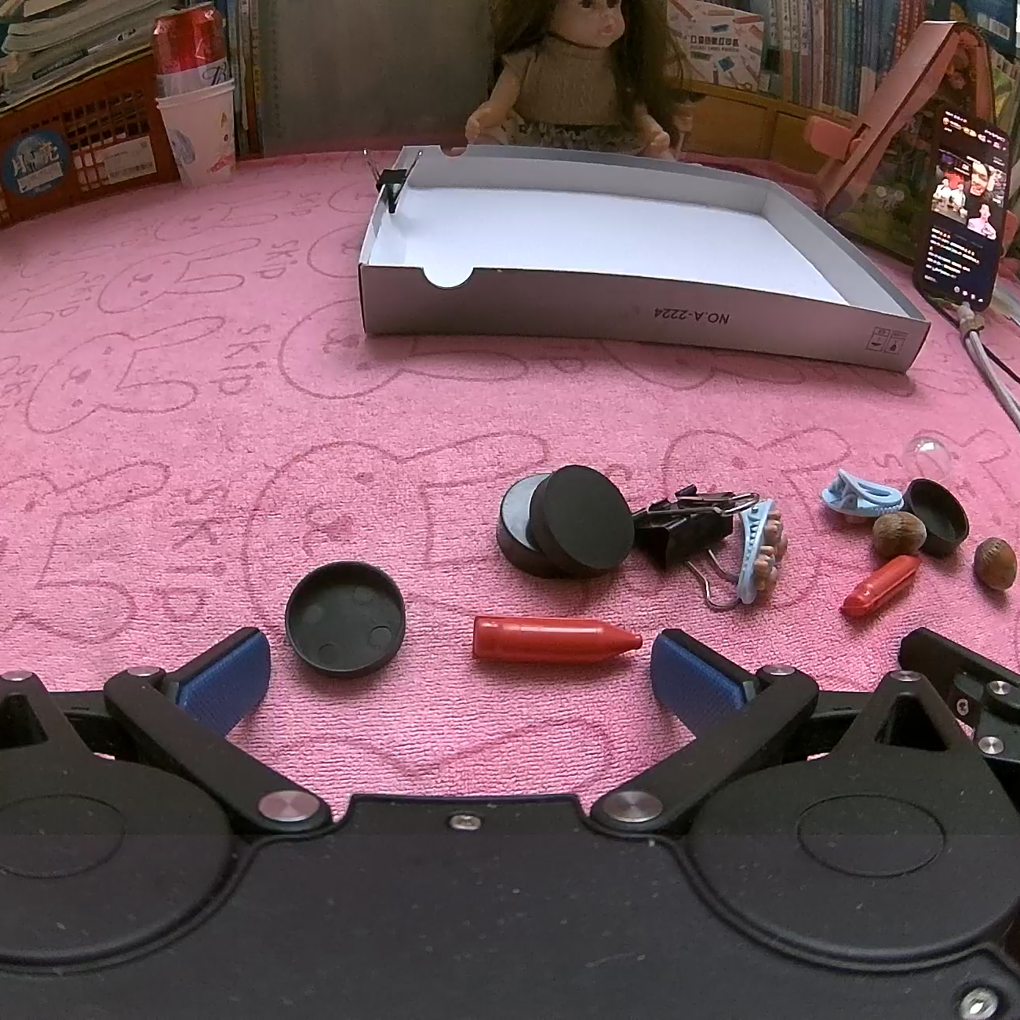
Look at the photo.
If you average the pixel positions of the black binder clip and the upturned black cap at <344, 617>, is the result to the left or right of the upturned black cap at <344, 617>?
right
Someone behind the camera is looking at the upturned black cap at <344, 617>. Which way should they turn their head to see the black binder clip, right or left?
right
